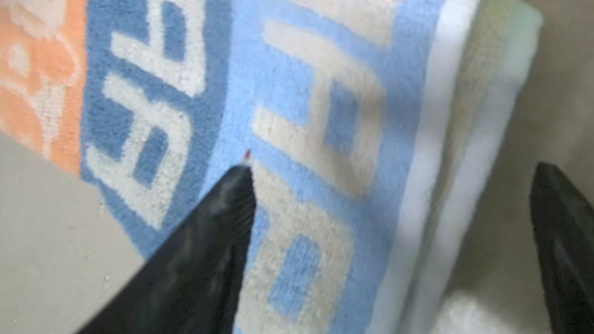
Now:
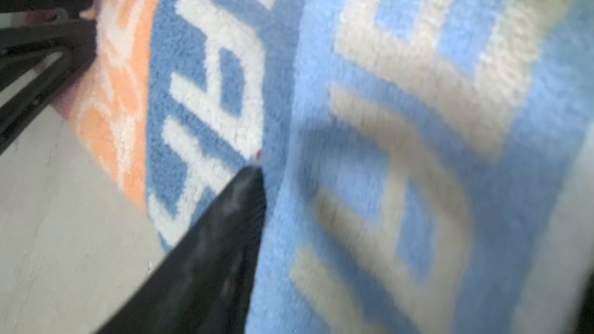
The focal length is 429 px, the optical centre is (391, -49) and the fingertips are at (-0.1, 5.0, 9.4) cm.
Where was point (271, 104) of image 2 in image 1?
[212, 44]
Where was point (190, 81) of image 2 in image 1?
[132, 36]
